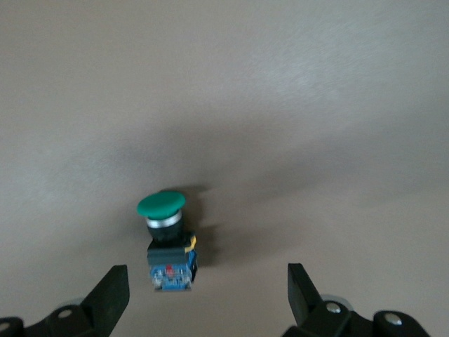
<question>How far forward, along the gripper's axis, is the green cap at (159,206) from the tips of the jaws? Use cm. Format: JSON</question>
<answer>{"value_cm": 5.7}</answer>
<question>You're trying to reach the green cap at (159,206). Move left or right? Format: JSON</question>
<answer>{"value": "left"}</answer>
